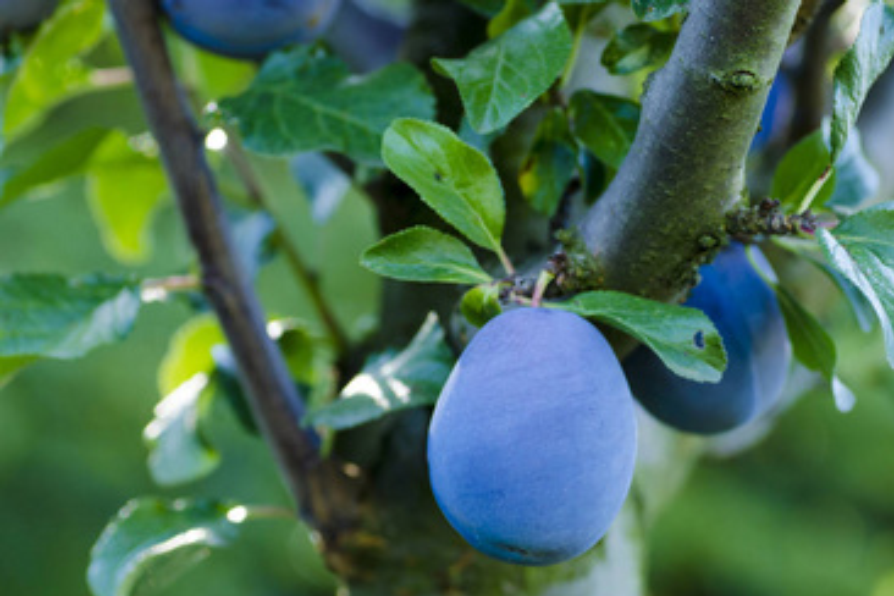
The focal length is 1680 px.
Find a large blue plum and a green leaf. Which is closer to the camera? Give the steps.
Large blue plum: at (533, 438), depth: about 32.0 cm
Green leaf: at (326, 106), depth: about 38.6 cm
Comparison: 32.0 < 38.6
Closer: large blue plum
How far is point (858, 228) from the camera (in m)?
0.327
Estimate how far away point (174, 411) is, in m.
0.471
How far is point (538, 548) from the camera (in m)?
0.325
